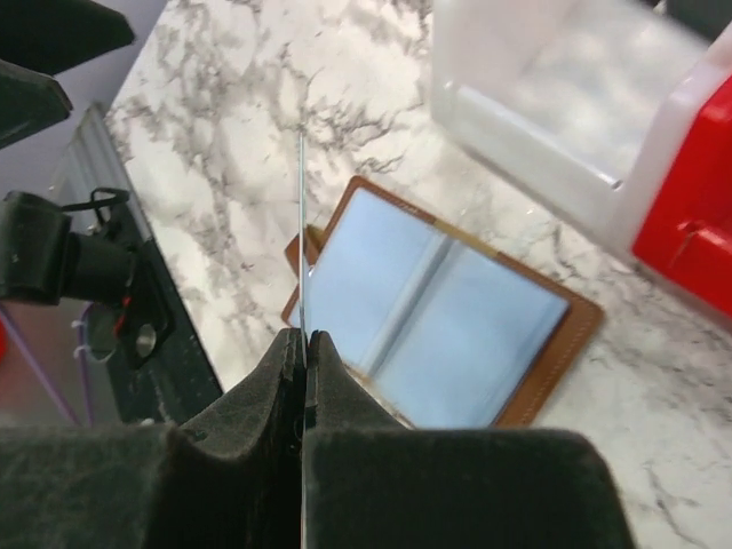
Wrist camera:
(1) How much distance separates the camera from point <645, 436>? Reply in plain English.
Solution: The camera sees point <645, 436> at a depth of 0.21 meters.
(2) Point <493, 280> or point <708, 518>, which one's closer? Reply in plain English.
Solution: Comparing how far point <708, 518> and point <493, 280> are from the camera, the nearer is point <708, 518>.
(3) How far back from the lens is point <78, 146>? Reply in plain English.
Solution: The distance between the lens and point <78, 146> is 0.63 meters.
